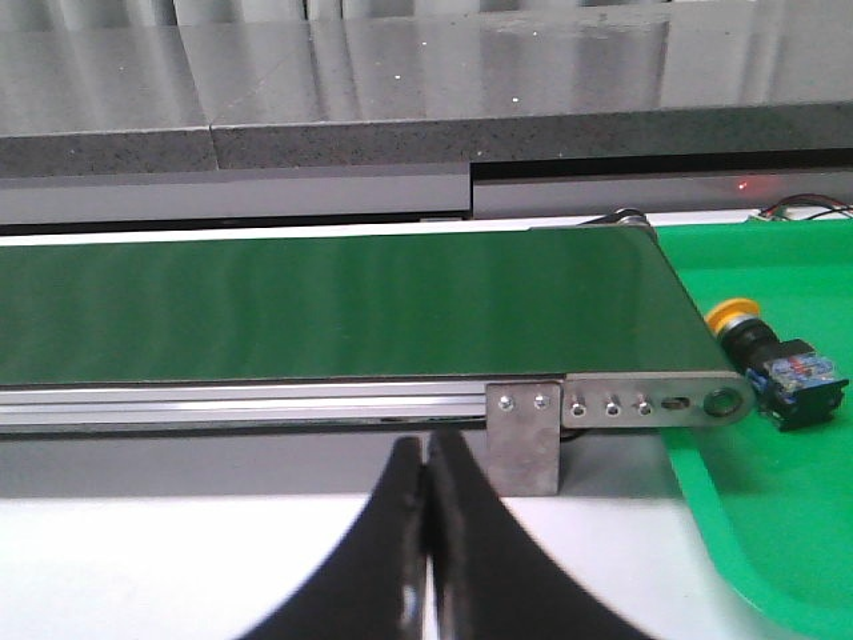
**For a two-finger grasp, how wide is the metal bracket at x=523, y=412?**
approx. 3.3 cm

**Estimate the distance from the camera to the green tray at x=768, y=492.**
approx. 31.2 cm

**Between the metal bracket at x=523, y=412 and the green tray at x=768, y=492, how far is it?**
approx. 12.5 cm

